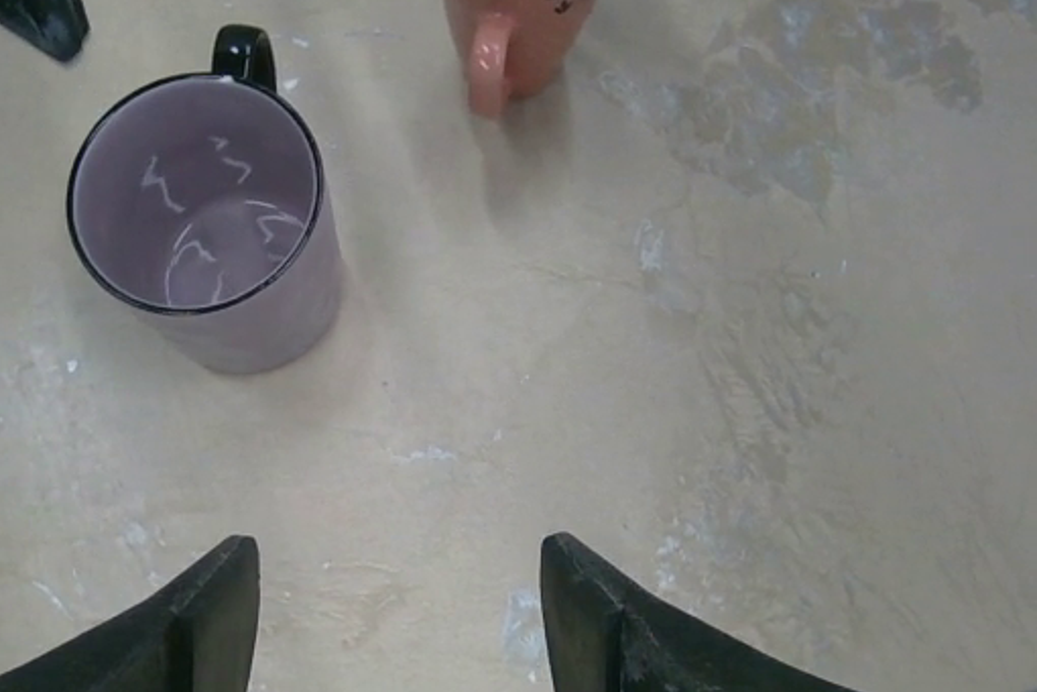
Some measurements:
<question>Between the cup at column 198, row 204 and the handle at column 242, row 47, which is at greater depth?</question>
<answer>the cup</answer>
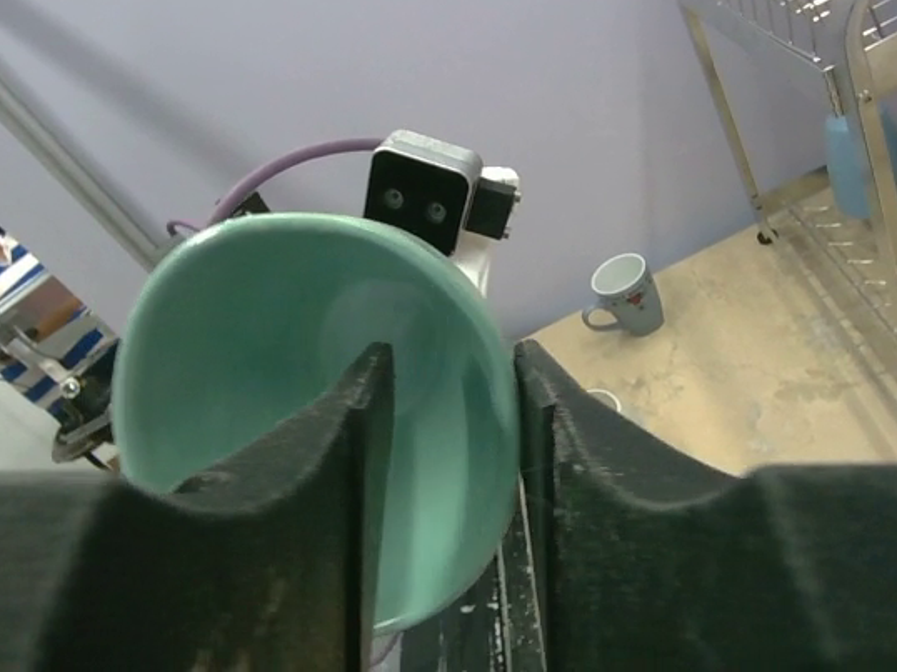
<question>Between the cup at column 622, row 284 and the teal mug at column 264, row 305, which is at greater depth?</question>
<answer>the cup</answer>
